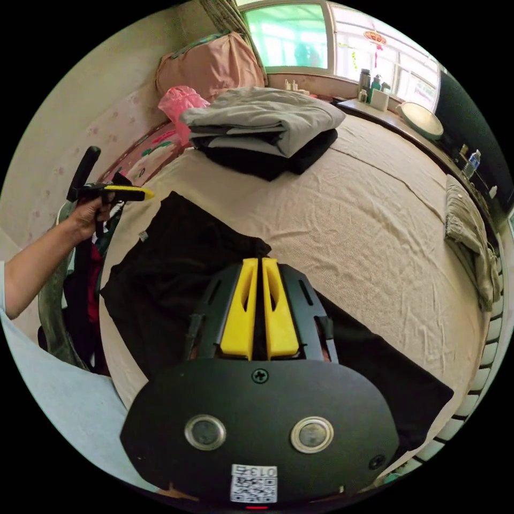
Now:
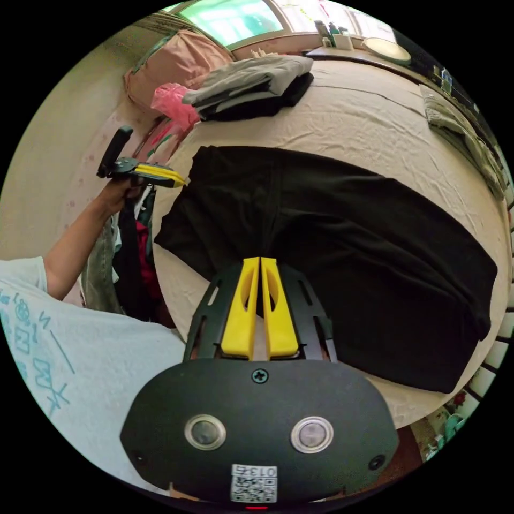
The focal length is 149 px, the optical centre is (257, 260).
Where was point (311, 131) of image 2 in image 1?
[307, 230]
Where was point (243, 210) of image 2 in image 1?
[188, 325]
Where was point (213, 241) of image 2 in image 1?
[152, 340]
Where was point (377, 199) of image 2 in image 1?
[345, 362]
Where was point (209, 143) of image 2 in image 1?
[183, 189]
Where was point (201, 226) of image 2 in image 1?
[142, 313]
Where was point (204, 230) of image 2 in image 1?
[145, 321]
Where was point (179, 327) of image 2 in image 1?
[118, 390]
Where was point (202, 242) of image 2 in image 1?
[142, 333]
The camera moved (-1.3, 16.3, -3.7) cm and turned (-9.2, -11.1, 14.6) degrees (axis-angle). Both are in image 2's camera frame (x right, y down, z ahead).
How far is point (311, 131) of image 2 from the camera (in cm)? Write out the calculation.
In image 1: (307, 230)
Lens distortion: too large to triangulate
Depth by eye ≈ 23.1 cm
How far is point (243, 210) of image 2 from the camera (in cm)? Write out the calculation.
In image 1: (188, 325)
Lens distortion: too large to triangulate
Depth by eye ≈ 25.1 cm
